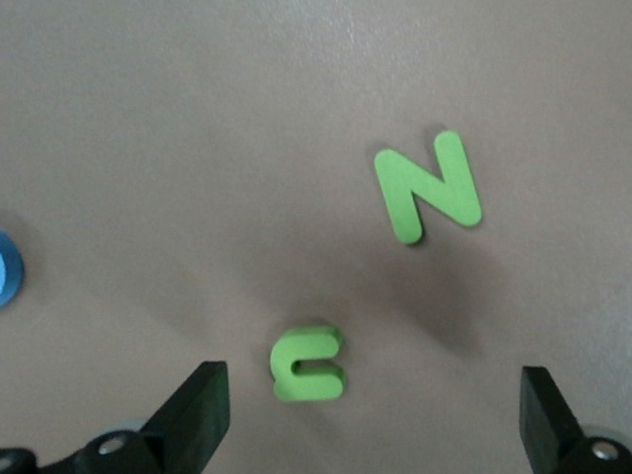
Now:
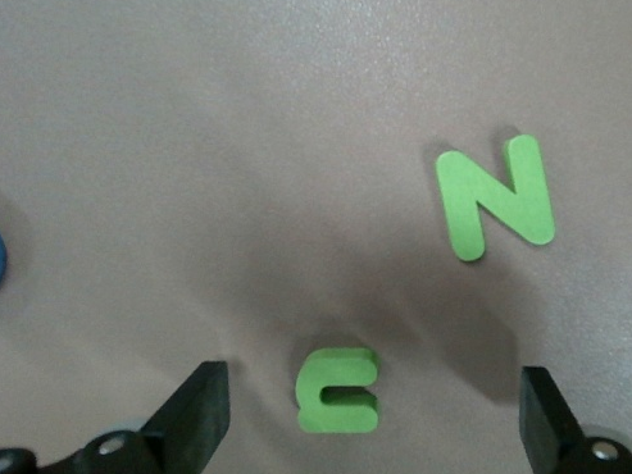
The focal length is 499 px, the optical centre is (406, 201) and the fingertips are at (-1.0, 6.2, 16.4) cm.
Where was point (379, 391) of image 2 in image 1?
[344, 361]
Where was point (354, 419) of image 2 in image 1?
[322, 388]
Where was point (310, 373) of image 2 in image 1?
[282, 349]
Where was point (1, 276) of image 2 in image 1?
[20, 283]
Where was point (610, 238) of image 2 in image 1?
[534, 216]
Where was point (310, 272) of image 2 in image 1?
[278, 262]
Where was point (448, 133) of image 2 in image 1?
[385, 134]
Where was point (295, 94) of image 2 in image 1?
[260, 103]
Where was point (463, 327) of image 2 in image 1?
[411, 302]
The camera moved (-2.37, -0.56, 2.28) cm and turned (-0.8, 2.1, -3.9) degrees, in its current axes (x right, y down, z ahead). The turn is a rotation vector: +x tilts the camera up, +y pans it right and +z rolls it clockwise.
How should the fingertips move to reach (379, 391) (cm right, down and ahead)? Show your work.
In image 1: (344, 361)
Lens distortion: small
Without the rotation = (344, 361) rotated by (0.8, -2.1, 3.9) degrees = (315, 349)
Disparity in x = 315 − 379 = -64 px
Pixels from centre = 315 − 406 = -91 px
Depth = (focal length × move right − pixels from centre × move ahead) ÷ disparity = (499 × (-2.37) − (-91) × 2.28) ÷ (-64) = (-1182.63 − (-207.48)) ÷ (-64) = -975.15 ÷ (-64) = 15.2 cm
Right of the camera = (x − centre x) × depth ÷ focal length = (379 − 406) × 15.2 ÷ 499 = -0.8 cm
Down from the camera = (y − centre y) × depth ÷ focal length = (391 − 201) × 15.2 ÷ 499 = 5.8 cm
Offset = (right, down, depth) − fingertips = (-0.8, 5.8, 15.2) − (-1.0, 6.2, 16.4) = (0.2, -0.4, -1.2) cm
Between the fingers? yes
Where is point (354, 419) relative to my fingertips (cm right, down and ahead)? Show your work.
In image 1: (322, 388)
Lens distortion: small
Without the rotation = (322, 388) rotated by (0.8, -2.1, 3.9) degrees = (291, 375)
Disparity in x = 291 − 354 = -63 px
Pixels from centre = 291 − 406 = -115 px
Depth = (focal length × move right − pixels from centre × move ahead) ÷ disparity = (499 × (-2.37) − (-115) × 2.28) ÷ (-63) = (-1182.63 − (-262.2)) ÷ (-63) = -920.43 ÷ (-63) = 14.6 cm
Right of the camera = (x − centre x) × depth ÷ focal length = (354 − 406) × 14.6 ÷ 499 = -1.5 cm
Down from the camera = (y − centre y) × depth ÷ focal length = (419 − 201) × 14.6 ÷ 499 = 6.4 cm
Offset = (right, down, depth) − fingertips = (-1.5, 6.4, 14.6) − (-1.0, 6.2, 16.4) = (-0.5, 0.2, -1.8) cm
Between the fingers? yes
